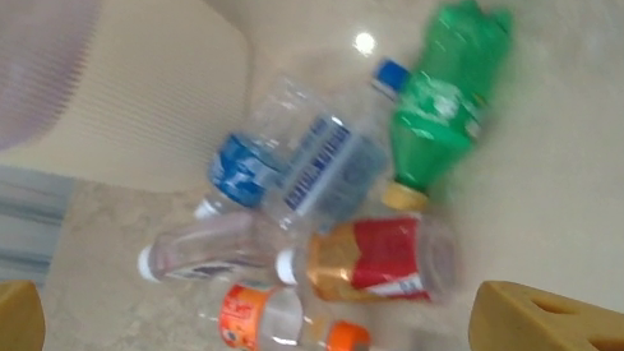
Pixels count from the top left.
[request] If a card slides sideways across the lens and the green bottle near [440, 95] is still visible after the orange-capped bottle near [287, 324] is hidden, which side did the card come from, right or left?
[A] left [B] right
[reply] A
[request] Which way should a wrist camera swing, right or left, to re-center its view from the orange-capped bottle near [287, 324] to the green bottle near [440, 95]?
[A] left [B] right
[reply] B
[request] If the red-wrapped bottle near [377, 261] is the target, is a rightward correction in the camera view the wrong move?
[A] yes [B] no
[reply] B
